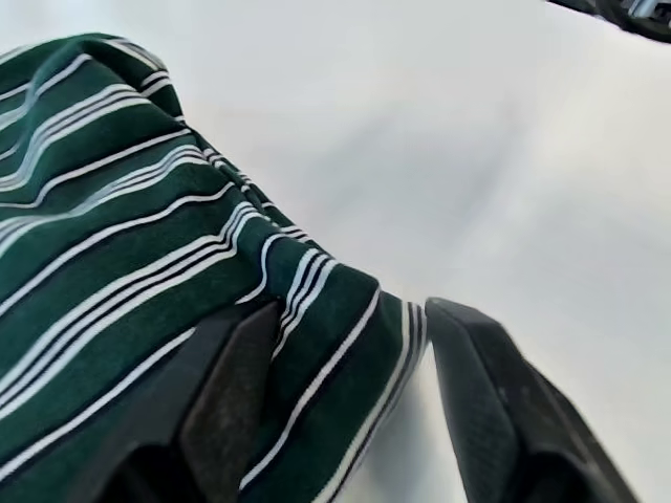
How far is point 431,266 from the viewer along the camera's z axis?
0.13 meters

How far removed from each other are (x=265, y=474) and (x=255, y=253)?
60 millimetres

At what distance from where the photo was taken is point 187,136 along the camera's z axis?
11.4cm

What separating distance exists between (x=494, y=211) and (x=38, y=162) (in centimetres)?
18.4

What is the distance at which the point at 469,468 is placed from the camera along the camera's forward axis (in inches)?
2.63

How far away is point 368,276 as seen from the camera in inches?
3.64

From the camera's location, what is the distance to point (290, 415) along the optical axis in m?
0.08

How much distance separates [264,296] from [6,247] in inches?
2.95

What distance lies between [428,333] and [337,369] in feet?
0.10

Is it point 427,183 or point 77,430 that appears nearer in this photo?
point 77,430

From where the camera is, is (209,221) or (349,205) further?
(349,205)

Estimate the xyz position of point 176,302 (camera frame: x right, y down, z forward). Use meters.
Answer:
(-0.047, 0.009, 0.090)

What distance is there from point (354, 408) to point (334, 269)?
3.8 cm

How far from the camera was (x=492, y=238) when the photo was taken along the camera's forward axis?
145mm

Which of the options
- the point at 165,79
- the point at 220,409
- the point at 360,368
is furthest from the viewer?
the point at 165,79

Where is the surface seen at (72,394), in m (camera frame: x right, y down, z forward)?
(-0.068, 0.031, 0.079)

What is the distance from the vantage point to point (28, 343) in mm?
84

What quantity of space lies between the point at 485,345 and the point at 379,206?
9.6 cm

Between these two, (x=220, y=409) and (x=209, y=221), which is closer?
(x=220, y=409)

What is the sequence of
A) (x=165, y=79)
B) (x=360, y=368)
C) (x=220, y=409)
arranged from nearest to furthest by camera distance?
(x=220, y=409), (x=360, y=368), (x=165, y=79)

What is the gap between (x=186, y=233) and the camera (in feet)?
0.33

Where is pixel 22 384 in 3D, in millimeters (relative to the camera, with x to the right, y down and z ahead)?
(-83, 29, 81)

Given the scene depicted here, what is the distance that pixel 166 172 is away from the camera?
0.10 metres
